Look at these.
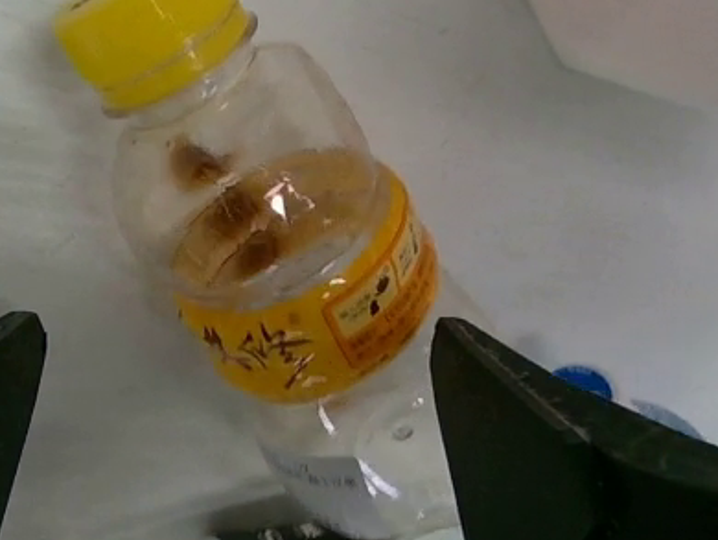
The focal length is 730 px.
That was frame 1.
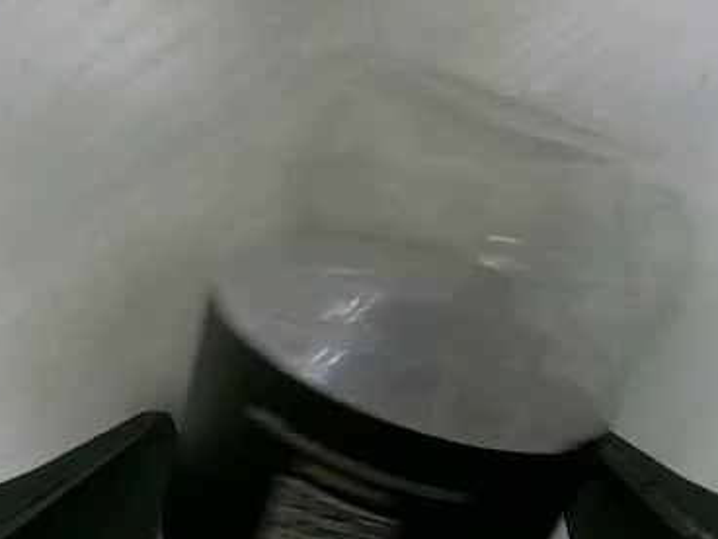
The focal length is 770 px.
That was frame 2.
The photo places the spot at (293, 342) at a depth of 11.2 cm.
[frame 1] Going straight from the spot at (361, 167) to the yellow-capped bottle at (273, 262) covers 2.9 cm.
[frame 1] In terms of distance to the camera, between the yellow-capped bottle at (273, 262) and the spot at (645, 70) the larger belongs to the spot at (645, 70).
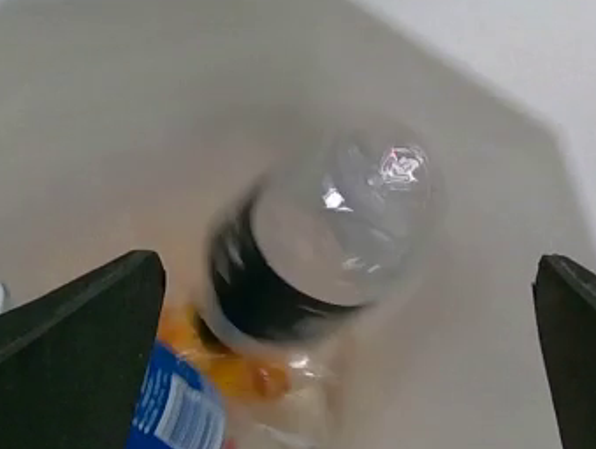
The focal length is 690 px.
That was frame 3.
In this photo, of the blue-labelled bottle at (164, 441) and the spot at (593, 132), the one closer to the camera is the blue-labelled bottle at (164, 441).
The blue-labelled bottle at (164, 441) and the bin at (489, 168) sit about 36.4 cm from each other.
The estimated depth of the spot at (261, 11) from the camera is 51.6 cm.
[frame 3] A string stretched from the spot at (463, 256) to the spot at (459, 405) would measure 10.3 cm.
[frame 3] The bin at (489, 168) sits 51.1 cm from the camera.
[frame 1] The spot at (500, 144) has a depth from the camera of 21.5 cm.
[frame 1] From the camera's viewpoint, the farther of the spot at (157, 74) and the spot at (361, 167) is the spot at (361, 167).
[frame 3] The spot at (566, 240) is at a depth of 50.4 cm.
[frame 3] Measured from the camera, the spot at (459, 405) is 45.1 cm away.
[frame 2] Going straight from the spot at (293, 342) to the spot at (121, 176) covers 4.4 cm.
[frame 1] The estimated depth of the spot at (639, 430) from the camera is 9.3 cm.
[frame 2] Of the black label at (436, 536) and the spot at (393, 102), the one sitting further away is the spot at (393, 102).
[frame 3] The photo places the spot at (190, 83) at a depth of 48.8 cm.
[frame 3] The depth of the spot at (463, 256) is 48.5 cm.
